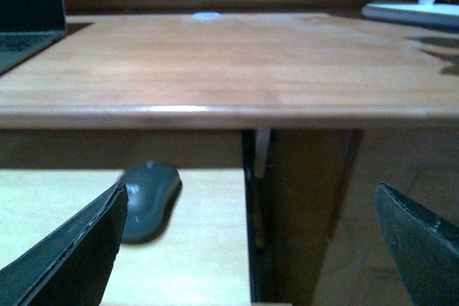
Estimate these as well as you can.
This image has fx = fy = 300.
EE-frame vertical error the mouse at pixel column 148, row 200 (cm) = down: 11.7
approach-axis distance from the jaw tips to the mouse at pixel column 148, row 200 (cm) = 12.0
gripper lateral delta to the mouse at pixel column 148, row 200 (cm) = left: 7.3
